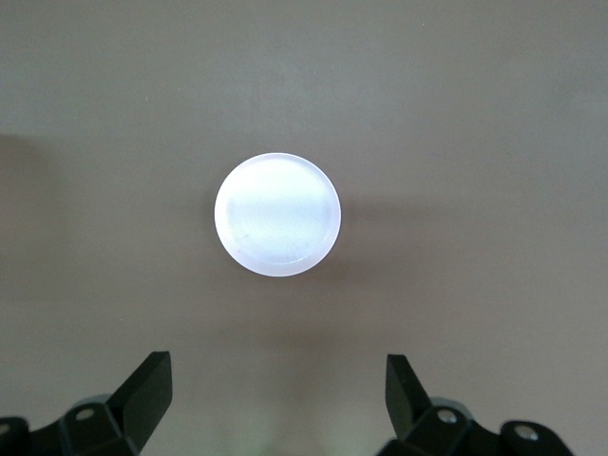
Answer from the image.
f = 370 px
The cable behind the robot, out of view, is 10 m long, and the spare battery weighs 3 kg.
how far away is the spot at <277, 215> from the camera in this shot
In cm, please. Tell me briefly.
Somewhere near 55.4cm.
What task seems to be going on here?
The open gripper seems to be lining up with the bright round object, perhaps to pick it up.
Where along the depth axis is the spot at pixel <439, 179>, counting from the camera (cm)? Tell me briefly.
Close to 54.4cm.
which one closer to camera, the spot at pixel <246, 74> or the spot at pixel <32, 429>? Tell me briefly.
The spot at pixel <246, 74>, it seems.
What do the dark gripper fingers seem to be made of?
They seem to be made of black plastic or metal, with metal screws or pins at the joints.
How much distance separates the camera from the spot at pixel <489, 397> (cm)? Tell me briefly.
It's 62.7cm away.
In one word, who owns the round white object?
I can't tell who owns it from the photo.
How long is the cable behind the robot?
It is 10 m long.
